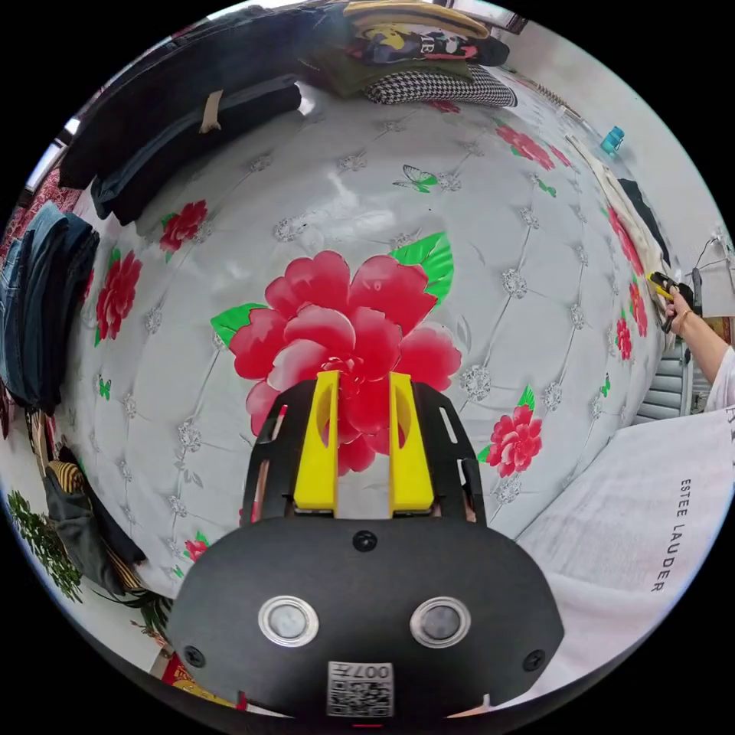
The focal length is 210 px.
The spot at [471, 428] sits 20 cm from the camera.
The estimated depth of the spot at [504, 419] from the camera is 18 cm.
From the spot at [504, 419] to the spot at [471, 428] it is 3 cm.
